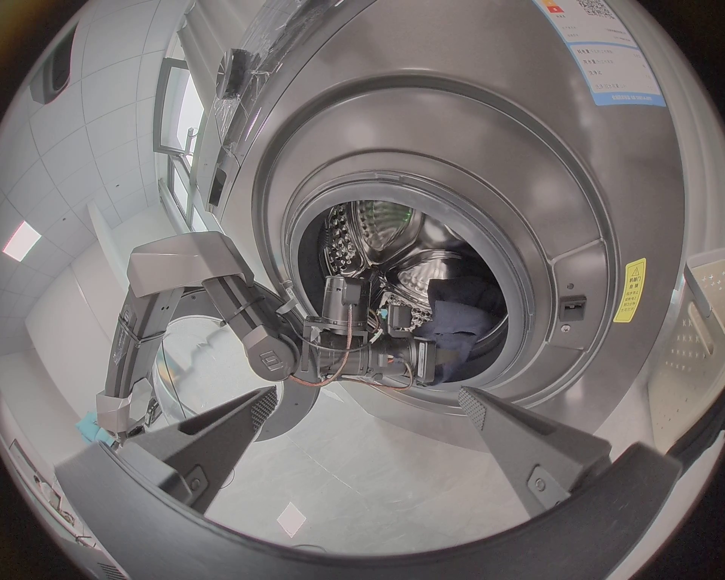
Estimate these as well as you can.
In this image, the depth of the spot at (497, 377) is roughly 0.192 meters.
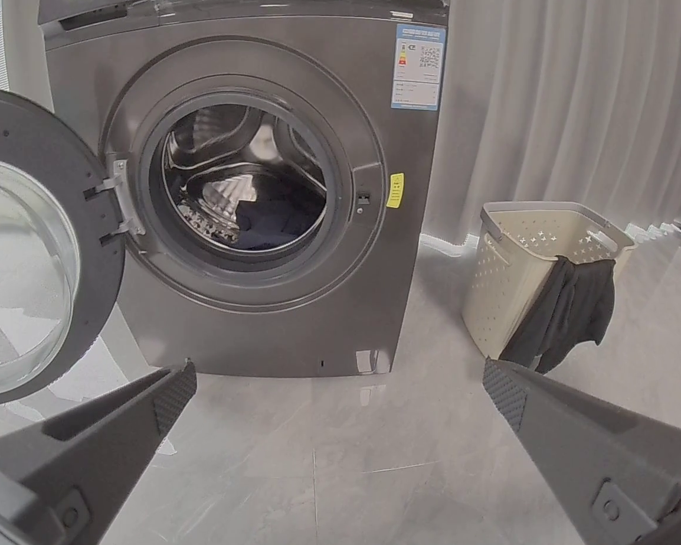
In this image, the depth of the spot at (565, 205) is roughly 0.758 meters.
